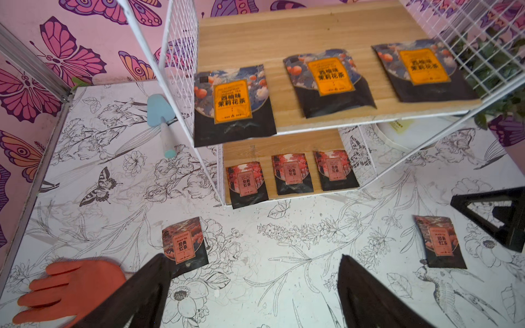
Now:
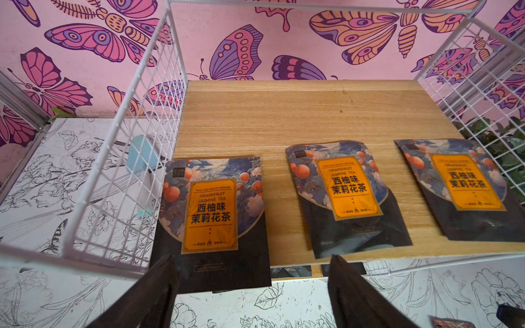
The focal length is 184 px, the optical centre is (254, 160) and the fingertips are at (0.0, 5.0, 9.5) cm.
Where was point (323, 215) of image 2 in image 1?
[312, 95]
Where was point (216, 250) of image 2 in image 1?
[238, 119]
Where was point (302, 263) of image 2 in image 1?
[297, 125]
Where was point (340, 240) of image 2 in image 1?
[323, 106]
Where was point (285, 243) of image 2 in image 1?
[285, 115]
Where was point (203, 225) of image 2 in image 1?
[227, 106]
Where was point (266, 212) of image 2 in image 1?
[270, 98]
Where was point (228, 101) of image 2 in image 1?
[234, 30]
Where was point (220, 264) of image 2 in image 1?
[241, 127]
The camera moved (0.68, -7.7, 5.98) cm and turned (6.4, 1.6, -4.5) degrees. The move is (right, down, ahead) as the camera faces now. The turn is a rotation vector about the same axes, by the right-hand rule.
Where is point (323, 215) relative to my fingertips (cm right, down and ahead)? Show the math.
In image 1: (312, 95)
Lens distortion: small, but non-square pixels can throw off triangulation
Depth ≈ 14.1 cm
Right of the camera ≈ 5.3 cm
Down from the camera ≈ 3.9 cm
From the fingertips = (right, down, depth) − fingertips = (5.3, 3.9, 14.1) − (0.0, 5.0, 9.5) = (5.3, -1.1, 4.6) cm
Between the fingers? no
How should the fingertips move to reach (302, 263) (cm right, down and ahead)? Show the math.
In image 1: (297, 125)
Lens distortion: small, but non-square pixels can throw off triangulation
Depth ≈ 12.9 cm
Right of the camera ≈ 3.4 cm
Down from the camera ≈ 6.8 cm
From the fingertips = (right, down, depth) − fingertips = (3.4, 6.8, 12.9) − (0.0, 5.0, 9.5) = (3.4, 1.8, 3.4) cm
Between the fingers? no
